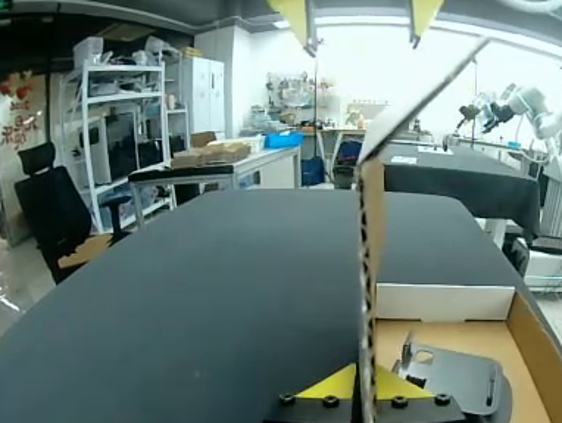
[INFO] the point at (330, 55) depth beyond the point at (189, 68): 2.8 feet
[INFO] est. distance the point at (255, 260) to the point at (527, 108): 4.5 feet
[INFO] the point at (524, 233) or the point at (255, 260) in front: the point at (255, 260)
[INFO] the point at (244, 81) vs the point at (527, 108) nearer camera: the point at (527, 108)
